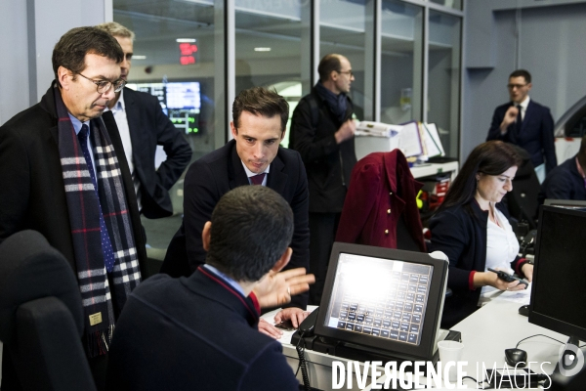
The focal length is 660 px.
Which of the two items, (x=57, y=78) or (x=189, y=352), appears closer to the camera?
(x=189, y=352)

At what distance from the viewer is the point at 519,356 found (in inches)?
75.5

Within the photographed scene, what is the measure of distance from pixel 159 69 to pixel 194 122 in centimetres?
44

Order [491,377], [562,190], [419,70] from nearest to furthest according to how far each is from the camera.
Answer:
[491,377] → [562,190] → [419,70]

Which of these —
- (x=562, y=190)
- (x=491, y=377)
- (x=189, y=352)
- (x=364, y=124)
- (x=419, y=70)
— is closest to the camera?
(x=189, y=352)

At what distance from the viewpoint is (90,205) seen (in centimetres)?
199

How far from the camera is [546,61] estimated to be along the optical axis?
24.1 ft

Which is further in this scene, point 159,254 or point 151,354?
point 159,254

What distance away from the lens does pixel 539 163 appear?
6164mm

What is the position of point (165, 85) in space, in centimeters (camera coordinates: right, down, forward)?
(-75, -65, 389)

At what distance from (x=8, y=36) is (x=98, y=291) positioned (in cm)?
138

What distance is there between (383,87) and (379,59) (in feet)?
1.04

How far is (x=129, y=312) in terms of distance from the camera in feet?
4.53

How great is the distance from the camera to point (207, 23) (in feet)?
13.8

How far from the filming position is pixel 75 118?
2.05 m

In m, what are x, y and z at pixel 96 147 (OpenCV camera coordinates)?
(-0.64, -0.16, 2.14)

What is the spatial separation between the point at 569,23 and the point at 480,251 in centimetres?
530

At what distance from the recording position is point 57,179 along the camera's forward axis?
1.96 m

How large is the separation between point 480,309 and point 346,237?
80cm

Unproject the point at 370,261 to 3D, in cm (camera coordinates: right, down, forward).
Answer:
(23, 20, 200)

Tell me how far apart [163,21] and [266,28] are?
100 centimetres

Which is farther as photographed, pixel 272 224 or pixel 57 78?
pixel 57 78

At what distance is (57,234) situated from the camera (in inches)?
75.8
